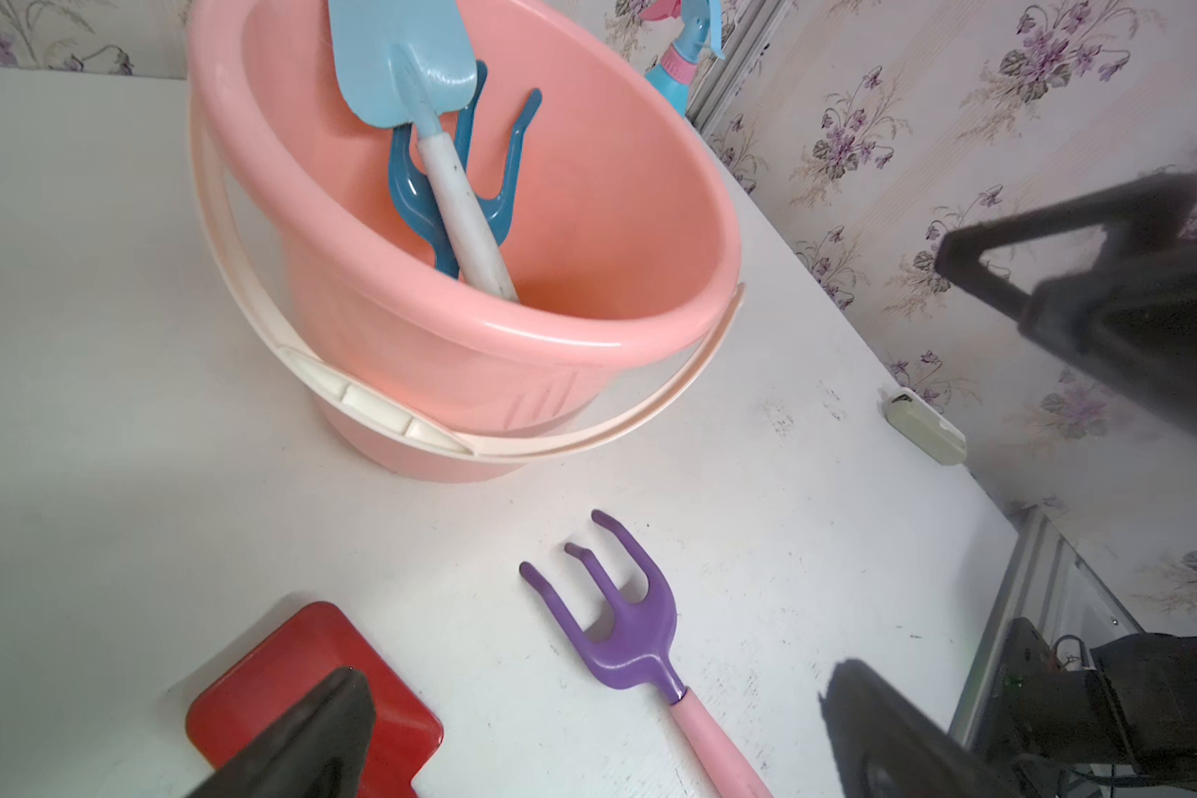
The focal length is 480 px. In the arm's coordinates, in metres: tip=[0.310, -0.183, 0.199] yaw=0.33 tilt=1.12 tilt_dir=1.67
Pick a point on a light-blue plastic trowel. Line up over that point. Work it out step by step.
Light-blue plastic trowel: at (399, 36)
Spot straight below the gripper: (439, 731)
Gap right in the picture ≈ -0.089 m
Gap up in the picture ≈ 0.237 m
Picture right, in the arm's axes = (cos(yaw), sin(yaw)) = (cos(0.33), sin(0.33)) = (0.946, 0.324)
Picture up, in the arm's axes = (-sin(yaw), cos(yaw)) = (-0.324, 0.946)
Move = gap right × picture right + gap up × picture up = -0.089 × (0.946, 0.324) + 0.237 × (-0.324, 0.946) = (-0.161, 0.195) m
Goal = tip + move = (0.310, -0.183) + (-0.161, 0.195) = (0.149, 0.012) m
Length of the move = √((-0.161)² + 0.195²) = 0.253 m
Lined up before the move (within 0.02 m)? 0.253 ≥ 0.02, so no
